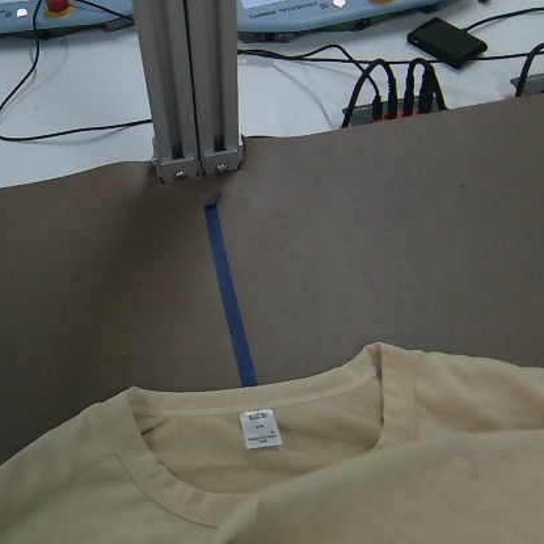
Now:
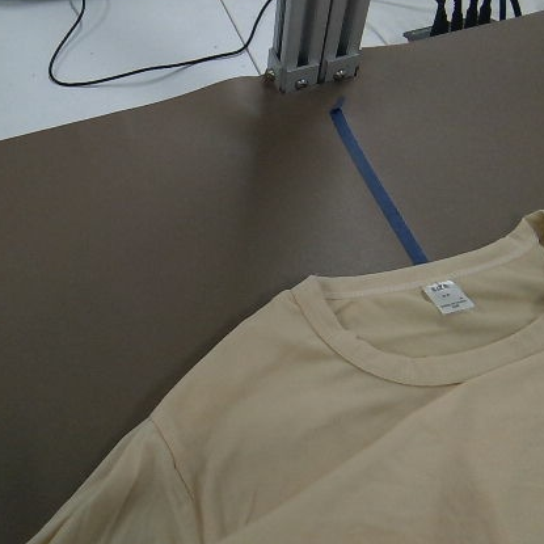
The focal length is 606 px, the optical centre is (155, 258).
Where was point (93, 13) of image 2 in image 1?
[49, 65]
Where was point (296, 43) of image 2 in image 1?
[167, 139]
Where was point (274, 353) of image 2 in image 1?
[73, 468]
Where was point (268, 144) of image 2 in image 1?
[135, 237]
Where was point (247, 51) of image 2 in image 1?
hidden
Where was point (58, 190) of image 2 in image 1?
out of view
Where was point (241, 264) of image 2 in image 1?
[72, 365]
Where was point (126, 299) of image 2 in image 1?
out of view
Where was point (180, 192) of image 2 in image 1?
[37, 280]
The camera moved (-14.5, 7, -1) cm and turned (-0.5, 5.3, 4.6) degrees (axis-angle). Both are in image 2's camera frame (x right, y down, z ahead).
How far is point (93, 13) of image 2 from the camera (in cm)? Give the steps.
Same point in image 1: (49, 65)
Lens distortion: small
With the camera's turn undone = (49, 65) rotated by (0.5, -5.3, -4.6) degrees = (-26, 66)
Disparity in x = -26 - 93 = -119 px
Pixels from centre = -26 - 155 = -181 px
Depth = (focal length × move right - pixels from centre × move ahead) / disparity = (606 × (-14.5) - (-181) × (-1)) / (-119) = (-8787 - 181) / (-119) = -8968 / (-119) = 75.4 cm
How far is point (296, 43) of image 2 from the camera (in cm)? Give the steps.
Same point in image 1: (167, 139)
Lens distortion: small
With the camera's turn undone = (167, 139) rotated by (0.5, -5.3, -4.6) degrees = (101, 135)
Disparity in x = 101 - 296 = -195 px
Pixels from centre = 101 - 155 = -54 px
Depth = (focal length × move right - pixels from centre × move ahead) / disparity = (606 × (-14.5) - (-54) × (-1)) / (-195) = (-8787 - 54) / (-195) = -8841 / (-195) = 45.3 cm
